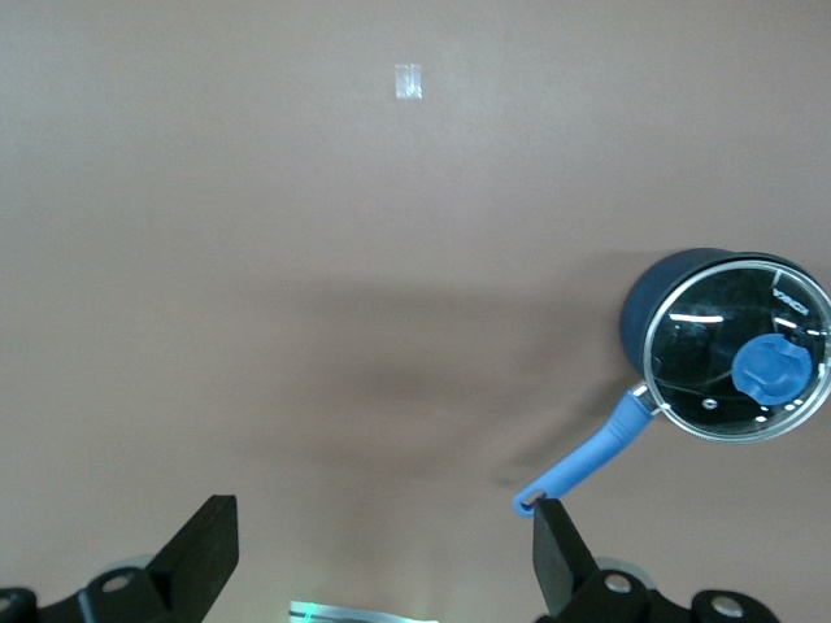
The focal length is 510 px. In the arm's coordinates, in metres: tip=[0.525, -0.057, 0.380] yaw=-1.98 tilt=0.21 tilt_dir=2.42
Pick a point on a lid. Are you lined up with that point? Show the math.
Lid: at (736, 351)
Where the gripper would land: (432, 273)
Error right in the image: about 0.269 m
Error up in the image: about -0.049 m
Image right, in the arm's axes = (cos(yaw), sin(yaw)) = (cos(-1.98), sin(-1.98)) = (-0.398, -0.917)
Image up, in the arm's axes = (-sin(yaw), cos(yaw)) = (0.917, -0.398)
Move = error right * image right + error up * image up = 0.269 * (-0.398, -0.917) + (-0.049) * (0.917, -0.398) = (-0.152, -0.227) m
Goal = tip + move = (0.525, -0.057) + (-0.152, -0.227) = (0.373, -0.284) m
Length of the move = sqrt((-0.152)^2 + (-0.227)^2) = 0.273 m
Lined up (within 0.02 m)? 0.273 >= 0.02, so no
